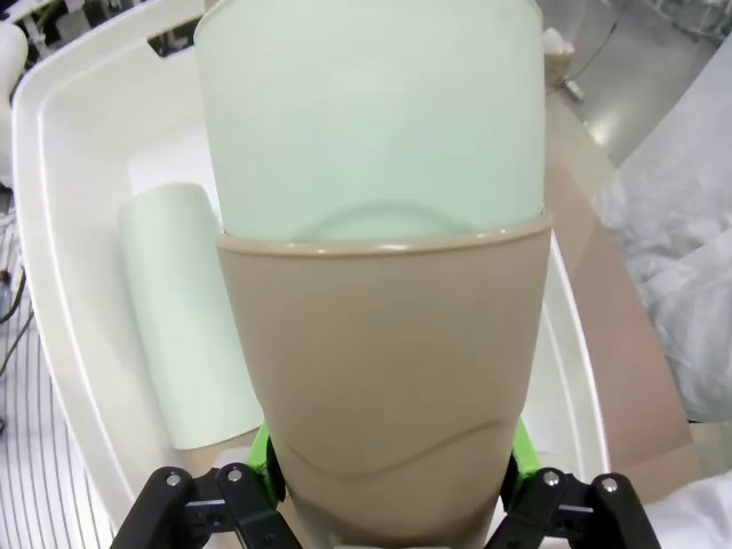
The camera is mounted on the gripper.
camera to the spot at pixel x=390, y=349 longer than camera to the spot at pixel x=668, y=17? Answer in JSON. Answer: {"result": false}
Please estimate how far the spot at pixel x=668, y=17 lies from the spot at pixel x=389, y=31. Use cm. Answer in JSON. Answer: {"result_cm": 485.5}
What's the z-distance of the spot at pixel x=388, y=54 from the camera in cm? Answer in JSON. Answer: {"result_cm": 5.2}
Guess how far the spot at pixel x=244, y=201 is from the lens. Use cm. Answer in JSON. Answer: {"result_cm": 6.7}
